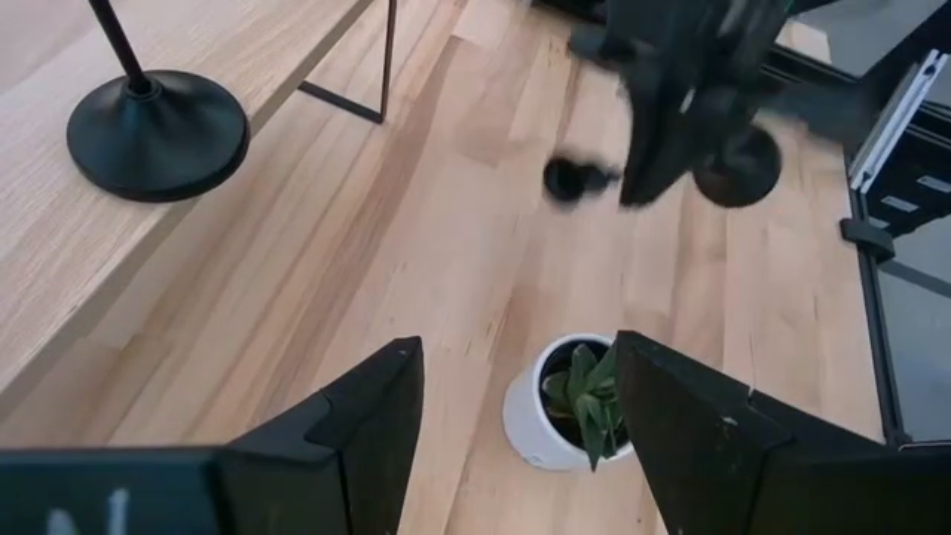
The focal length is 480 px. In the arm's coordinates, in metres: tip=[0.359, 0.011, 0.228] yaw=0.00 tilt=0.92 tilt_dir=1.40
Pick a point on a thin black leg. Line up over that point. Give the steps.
Thin black leg: at (335, 98)
Going straight down, the gripper lands at: (416, 491)
Offset right in the image ≈ -0.098 m
Offset up in the image ≈ 0.316 m
Image right, in the arm's axes = (cos(yaw), sin(yaw)) = (cos(0.00), sin(0.00)) = (1.000, 0.000)
Image up, in the arm's axes = (-sin(yaw), cos(yaw)) = (0.000, 1.000)
Move = offset right × image right + offset up × image up = -0.098 × (1.000, 0.000) + 0.316 × (0.000, 1.000) = (-0.098, 0.316) m
New position = tip + move = (0.359, 0.011) + (-0.098, 0.316) = (0.261, 0.327) m
Length of the move = √((-0.098)² + 0.316²) = 0.331 m
Lined up before moving (within 0.02 m)? 0.331 ≥ 0.02, so no
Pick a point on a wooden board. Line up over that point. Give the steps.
Wooden board: at (397, 237)
Going straight down, the gripper lands at: (416, 491)
Offset right in the image ≈ -0.029 m
Offset up in the image ≈ 0.183 m
Image right, in the arm's axes = (cos(yaw), sin(yaw)) = (cos(0.00), sin(0.00)) = (1.000, 0.000)
Image up, in the arm's axes = (-sin(yaw), cos(yaw)) = (0.000, 1.000)
Move = offset right × image right + offset up × image up = -0.029 × (1.000, 0.000) + 0.183 × (0.000, 1.000) = (-0.029, 0.183) m
New position = tip + move = (0.359, 0.011) + (-0.029, 0.183) = (0.330, 0.194) m
Length of the move = √((-0.029)² + 0.183²) = 0.185 m
Lined up before moving (within 0.02 m)? 0.185 ≥ 0.02, so no
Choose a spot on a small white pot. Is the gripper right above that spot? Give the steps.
Small white pot: at (540, 443)
Going straight down, the gripper lands at: (416, 491)
Offset right in the image ≈ 0.070 m
Offset up in the image ≈ 0.024 m
Image right, in the arm's axes = (cos(yaw), sin(yaw)) = (cos(0.00), sin(0.00)) = (1.000, 0.000)
Image up, in the arm's axes = (-sin(yaw), cos(yaw)) = (0.000, 1.000)
Move = offset right × image right + offset up × image up = 0.070 × (1.000, 0.000) + 0.024 × (0.000, 1.000) = (0.070, 0.024) m
New position = tip + move = (0.359, 0.011) + (0.070, 0.024) = (0.429, 0.035) m
Length of the move = √(0.070² + 0.024²) = 0.074 m
Lined up (within 0.02 m)? 0.074 ≥ 0.02, so no
